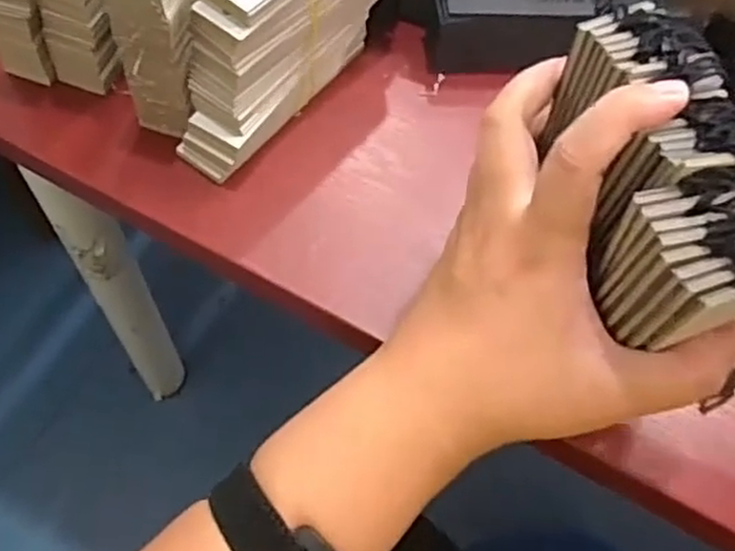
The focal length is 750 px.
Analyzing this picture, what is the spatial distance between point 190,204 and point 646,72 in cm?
22.2

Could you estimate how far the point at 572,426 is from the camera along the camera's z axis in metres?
0.280

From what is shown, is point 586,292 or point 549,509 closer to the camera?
point 586,292

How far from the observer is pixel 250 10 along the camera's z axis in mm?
311

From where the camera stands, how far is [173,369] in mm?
1082

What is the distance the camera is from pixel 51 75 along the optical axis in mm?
403

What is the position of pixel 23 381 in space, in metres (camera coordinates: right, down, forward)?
(-0.533, 0.165, 1.111)

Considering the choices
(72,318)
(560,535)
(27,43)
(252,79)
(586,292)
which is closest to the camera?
(586,292)

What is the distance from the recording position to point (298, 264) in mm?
371

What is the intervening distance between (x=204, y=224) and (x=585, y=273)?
0.188 m

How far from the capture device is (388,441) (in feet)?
0.918

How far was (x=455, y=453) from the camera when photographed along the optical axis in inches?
11.31

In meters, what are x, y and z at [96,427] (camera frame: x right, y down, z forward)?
(-0.396, 0.219, 1.065)

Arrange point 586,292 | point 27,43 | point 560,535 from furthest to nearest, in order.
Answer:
point 560,535 → point 27,43 → point 586,292

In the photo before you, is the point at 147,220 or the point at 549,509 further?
the point at 549,509

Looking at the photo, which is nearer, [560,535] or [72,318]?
[560,535]

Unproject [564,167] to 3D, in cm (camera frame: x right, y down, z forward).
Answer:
(6.3, -3.7, 25.6)

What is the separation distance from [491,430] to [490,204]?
0.271ft

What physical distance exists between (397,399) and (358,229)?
0.430ft

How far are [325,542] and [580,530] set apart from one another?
708 mm

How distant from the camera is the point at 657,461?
1.119 feet

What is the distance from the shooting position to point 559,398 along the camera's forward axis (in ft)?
0.911

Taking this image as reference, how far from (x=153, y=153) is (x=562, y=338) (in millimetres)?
233
